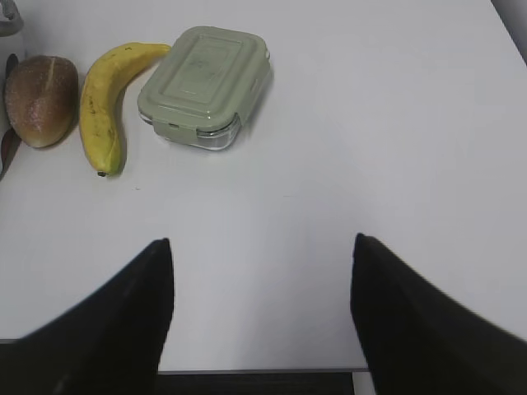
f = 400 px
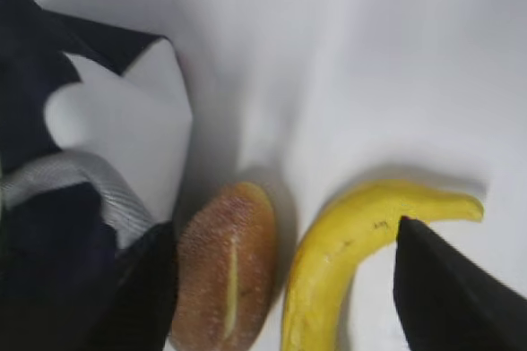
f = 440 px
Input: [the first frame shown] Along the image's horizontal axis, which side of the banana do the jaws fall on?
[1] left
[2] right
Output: [2] right
